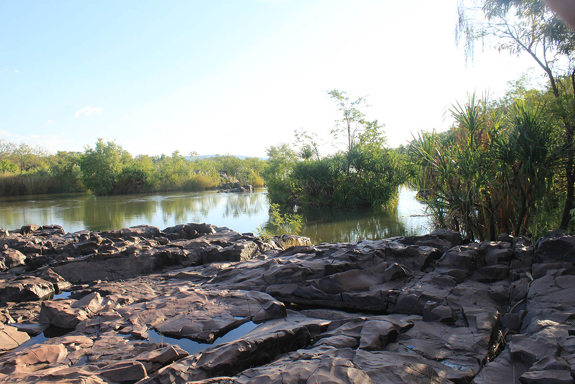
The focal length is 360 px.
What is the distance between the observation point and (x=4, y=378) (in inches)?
125

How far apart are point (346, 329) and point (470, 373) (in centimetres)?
121

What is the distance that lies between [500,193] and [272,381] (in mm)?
6287

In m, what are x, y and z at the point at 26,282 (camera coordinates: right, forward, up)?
(-4.71, 6.54, -1.62)

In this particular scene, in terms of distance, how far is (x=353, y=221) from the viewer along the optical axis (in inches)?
634

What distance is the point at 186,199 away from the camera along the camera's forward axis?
30797mm

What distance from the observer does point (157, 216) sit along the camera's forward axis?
1981cm

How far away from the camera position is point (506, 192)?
7.26m

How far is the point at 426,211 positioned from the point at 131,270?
22.8 ft

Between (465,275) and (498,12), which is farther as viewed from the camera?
(498,12)

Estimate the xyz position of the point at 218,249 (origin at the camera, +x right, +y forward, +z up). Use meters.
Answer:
(-1.61, 8.42, -1.34)

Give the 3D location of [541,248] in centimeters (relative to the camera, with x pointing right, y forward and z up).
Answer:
(349, 497, -78)

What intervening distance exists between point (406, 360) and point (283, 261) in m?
3.71

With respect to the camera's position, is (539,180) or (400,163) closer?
(539,180)

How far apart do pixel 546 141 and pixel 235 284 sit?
6073 millimetres

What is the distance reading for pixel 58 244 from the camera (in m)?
10.0

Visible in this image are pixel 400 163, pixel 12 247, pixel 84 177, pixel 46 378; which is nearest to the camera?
pixel 46 378

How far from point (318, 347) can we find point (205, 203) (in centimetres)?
2511

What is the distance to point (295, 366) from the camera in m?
2.89

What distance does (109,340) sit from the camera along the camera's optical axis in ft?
13.7

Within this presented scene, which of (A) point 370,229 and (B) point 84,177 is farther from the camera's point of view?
(B) point 84,177

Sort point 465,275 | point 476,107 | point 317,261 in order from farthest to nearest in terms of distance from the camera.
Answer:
1. point 476,107
2. point 317,261
3. point 465,275

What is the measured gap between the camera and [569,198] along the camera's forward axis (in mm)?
6855
